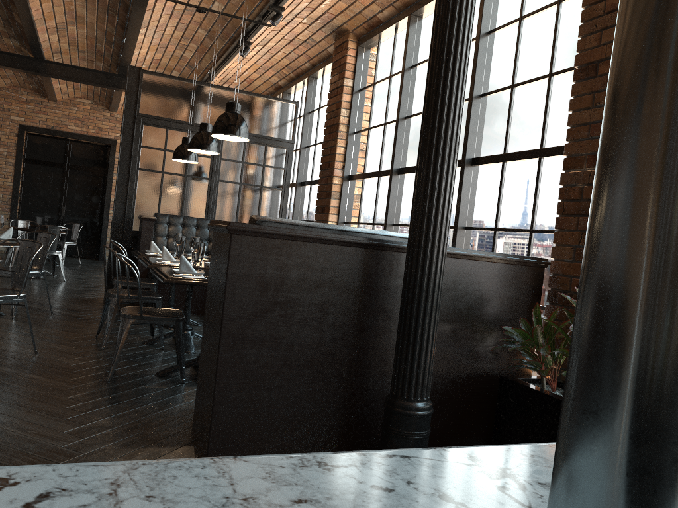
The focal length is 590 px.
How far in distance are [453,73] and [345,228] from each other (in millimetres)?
975

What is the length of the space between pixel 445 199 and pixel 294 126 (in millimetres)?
6070

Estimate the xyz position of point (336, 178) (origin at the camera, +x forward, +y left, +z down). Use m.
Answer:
(6.97, 0.03, -0.90)

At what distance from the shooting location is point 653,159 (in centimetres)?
25

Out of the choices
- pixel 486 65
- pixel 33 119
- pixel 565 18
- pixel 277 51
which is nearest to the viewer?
pixel 565 18

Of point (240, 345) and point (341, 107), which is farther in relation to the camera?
point (341, 107)

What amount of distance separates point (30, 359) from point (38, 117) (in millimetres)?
10508

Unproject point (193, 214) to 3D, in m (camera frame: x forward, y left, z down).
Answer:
(8.15, 2.02, -0.55)

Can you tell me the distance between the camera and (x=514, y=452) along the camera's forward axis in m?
0.70

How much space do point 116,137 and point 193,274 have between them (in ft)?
35.9

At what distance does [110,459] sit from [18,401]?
1.01 meters

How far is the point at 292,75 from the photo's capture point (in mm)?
9024

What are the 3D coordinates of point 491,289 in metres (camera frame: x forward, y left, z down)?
(3.41, -0.89, 0.21)

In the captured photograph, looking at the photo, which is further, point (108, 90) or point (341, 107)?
point (108, 90)

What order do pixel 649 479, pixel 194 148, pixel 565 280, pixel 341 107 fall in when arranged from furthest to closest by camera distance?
pixel 341 107, pixel 194 148, pixel 565 280, pixel 649 479

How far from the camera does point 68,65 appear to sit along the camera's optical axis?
9.65 m

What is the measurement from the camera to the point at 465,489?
0.57 metres

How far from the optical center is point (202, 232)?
776 centimetres

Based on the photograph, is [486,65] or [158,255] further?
[158,255]

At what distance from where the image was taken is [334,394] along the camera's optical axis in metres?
3.06

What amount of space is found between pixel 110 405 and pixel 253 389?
1118mm

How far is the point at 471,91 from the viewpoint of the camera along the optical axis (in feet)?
15.5

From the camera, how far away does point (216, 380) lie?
2.81m
